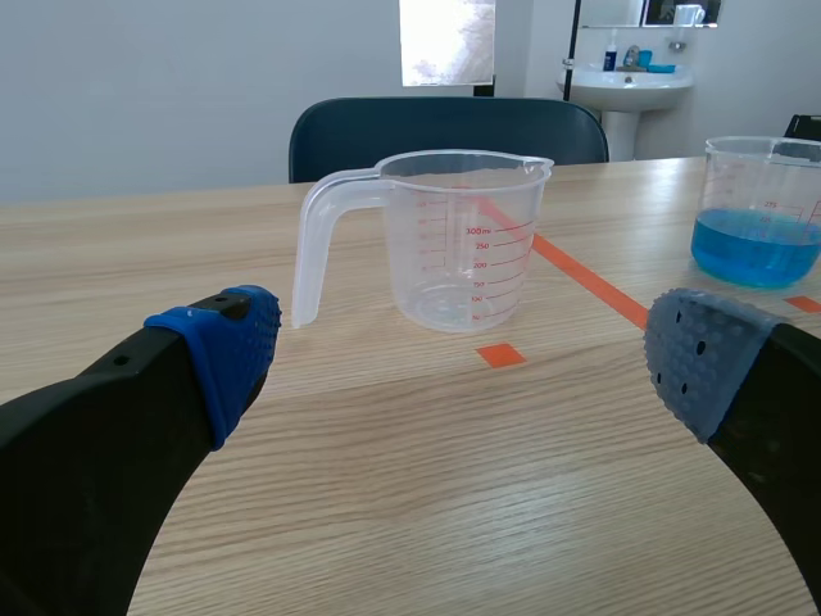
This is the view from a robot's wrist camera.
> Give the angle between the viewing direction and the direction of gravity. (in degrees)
61
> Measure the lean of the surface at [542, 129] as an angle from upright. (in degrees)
36
